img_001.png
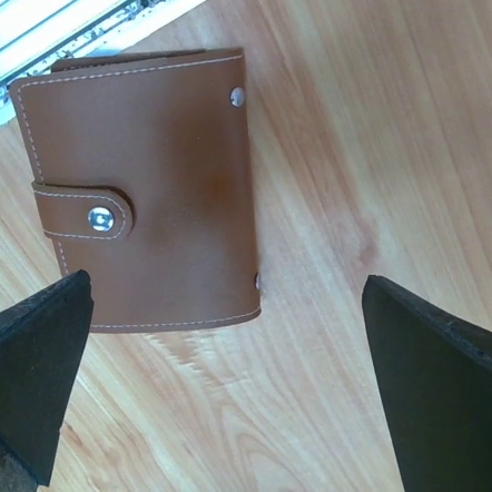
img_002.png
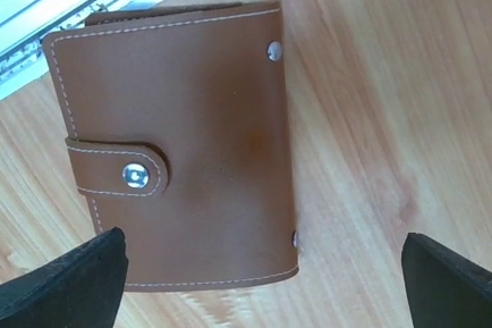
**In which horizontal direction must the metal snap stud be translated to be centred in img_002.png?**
right

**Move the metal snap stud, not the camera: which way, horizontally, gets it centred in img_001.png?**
right

